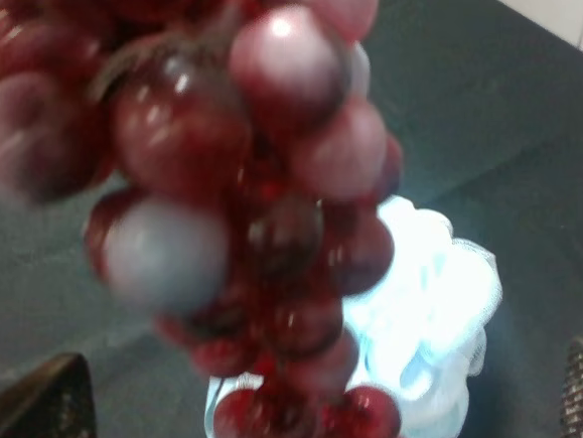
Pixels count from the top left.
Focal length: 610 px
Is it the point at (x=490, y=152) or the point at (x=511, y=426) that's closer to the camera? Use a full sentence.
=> Weighing the point at (x=490, y=152) against the point at (x=511, y=426) for camera distance, the nearer is the point at (x=511, y=426).
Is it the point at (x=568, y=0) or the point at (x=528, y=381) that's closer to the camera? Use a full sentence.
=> Weighing the point at (x=568, y=0) against the point at (x=528, y=381) for camera distance, the nearer is the point at (x=528, y=381).
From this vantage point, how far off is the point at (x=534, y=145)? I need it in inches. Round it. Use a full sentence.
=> The camera sees the point at (x=534, y=145) at a depth of 18 in.
